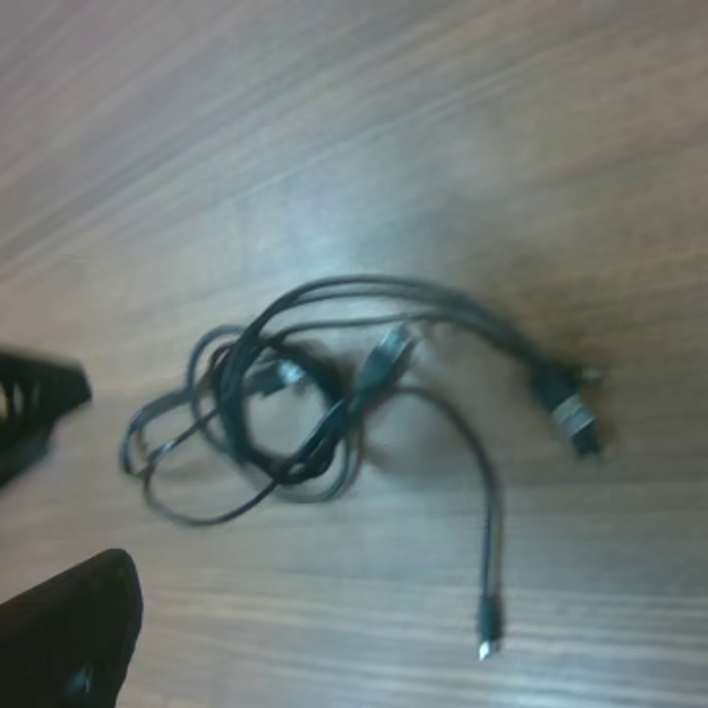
Sideways move to line up with the plug at (555, 384), please. -> Around 46 millimetres right.
Quick check: fingertips to the plug at (555, 384), along the approach axis, how far? -> Approximately 180 millimetres.
